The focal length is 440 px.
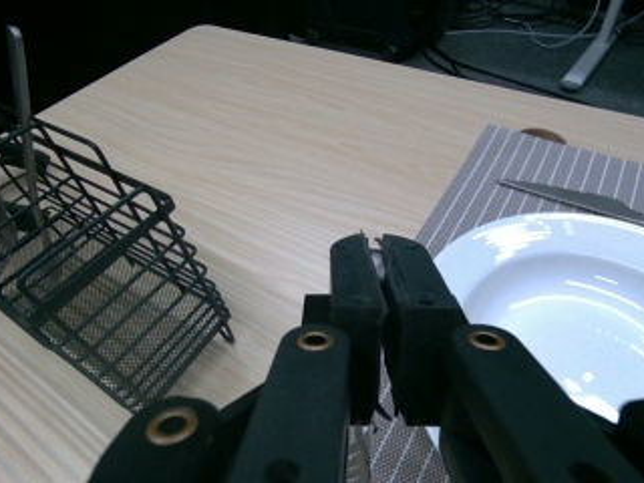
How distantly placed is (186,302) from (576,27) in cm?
212.5

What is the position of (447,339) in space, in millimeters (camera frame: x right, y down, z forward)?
(21, 17, 74)

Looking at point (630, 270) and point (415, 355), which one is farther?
point (630, 270)

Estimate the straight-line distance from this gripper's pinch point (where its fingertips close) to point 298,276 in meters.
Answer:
0.226

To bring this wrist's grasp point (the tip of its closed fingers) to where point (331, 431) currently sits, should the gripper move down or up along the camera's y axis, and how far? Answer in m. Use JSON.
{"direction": "down", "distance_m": 0.016}

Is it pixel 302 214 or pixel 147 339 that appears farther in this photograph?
pixel 302 214

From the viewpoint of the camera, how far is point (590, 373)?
0.839 feet

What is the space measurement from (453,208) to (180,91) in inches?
14.83

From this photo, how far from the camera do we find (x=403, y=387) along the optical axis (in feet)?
0.262

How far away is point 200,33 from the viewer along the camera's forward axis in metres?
0.666

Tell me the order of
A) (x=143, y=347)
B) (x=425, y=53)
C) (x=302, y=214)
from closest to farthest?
(x=143, y=347)
(x=302, y=214)
(x=425, y=53)

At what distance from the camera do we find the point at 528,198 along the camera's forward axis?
0.362 m

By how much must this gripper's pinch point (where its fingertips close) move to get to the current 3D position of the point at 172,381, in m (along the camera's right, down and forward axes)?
(-0.100, 0.075, 0.146)

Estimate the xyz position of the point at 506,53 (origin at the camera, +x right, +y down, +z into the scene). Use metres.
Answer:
(0.744, -0.761, 1.735)

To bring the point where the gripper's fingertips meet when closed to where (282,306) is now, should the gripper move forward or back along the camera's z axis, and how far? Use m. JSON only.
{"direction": "forward", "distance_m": 0.207}

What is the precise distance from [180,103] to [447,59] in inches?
58.81

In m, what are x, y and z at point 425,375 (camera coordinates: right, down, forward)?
(0.019, 0.024, 0.079)

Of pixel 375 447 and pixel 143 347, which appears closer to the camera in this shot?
pixel 375 447

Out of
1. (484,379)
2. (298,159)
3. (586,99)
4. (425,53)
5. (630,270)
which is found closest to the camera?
(484,379)

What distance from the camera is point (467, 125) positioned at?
0.440m

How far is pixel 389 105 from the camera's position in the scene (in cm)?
47.9

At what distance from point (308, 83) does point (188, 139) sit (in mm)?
161

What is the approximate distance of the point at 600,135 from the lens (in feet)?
1.338

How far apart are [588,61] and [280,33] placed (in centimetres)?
113.2

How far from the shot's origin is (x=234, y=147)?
456 mm

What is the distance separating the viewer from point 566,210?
346 mm

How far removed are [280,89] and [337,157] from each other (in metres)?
0.157
